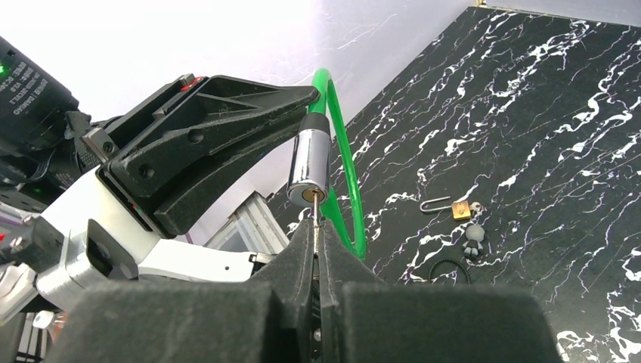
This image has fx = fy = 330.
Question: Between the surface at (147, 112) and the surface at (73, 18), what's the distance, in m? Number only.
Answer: 0.446

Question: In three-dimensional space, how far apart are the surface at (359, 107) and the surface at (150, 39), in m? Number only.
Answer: 0.462

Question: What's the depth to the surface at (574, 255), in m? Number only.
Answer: 0.427

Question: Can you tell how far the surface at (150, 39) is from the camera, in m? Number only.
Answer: 0.551

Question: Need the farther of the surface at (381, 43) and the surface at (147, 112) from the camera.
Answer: surface at (381, 43)

